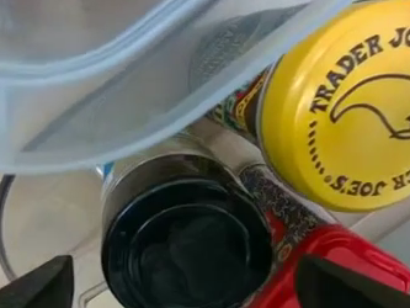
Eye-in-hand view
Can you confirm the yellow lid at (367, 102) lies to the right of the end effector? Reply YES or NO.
YES
